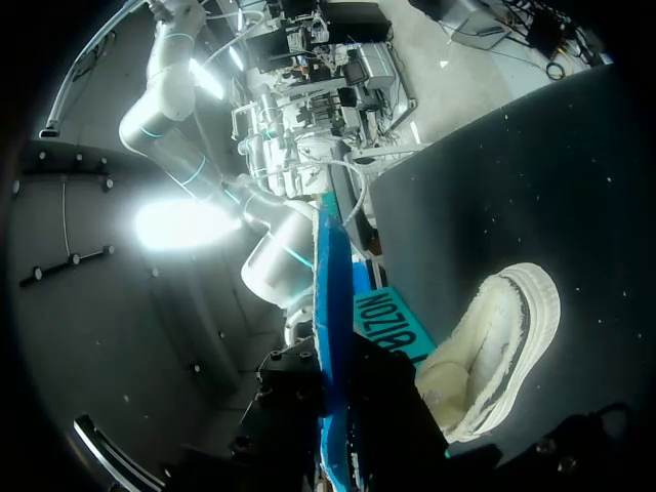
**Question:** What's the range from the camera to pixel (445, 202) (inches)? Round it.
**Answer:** Roughly 10 in from the viewpoint.

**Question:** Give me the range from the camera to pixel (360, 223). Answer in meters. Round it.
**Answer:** Roughly 1.26 m.

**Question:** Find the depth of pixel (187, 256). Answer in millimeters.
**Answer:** About 2290 mm from the camera.

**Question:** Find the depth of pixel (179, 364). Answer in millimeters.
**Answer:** About 1728 mm.

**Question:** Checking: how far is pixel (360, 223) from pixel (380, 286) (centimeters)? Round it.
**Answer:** It comes to 44 cm.

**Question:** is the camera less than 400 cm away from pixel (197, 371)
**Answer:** yes

